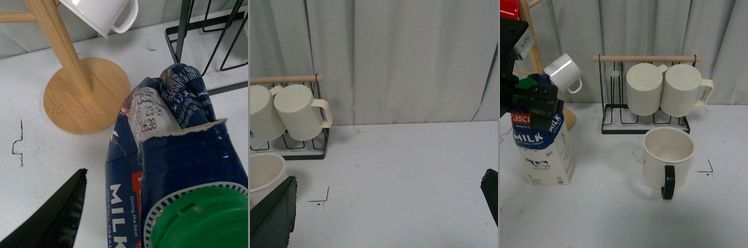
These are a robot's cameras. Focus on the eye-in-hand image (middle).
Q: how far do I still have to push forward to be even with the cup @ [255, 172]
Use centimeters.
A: roughly 23.3 cm
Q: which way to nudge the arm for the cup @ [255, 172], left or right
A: left
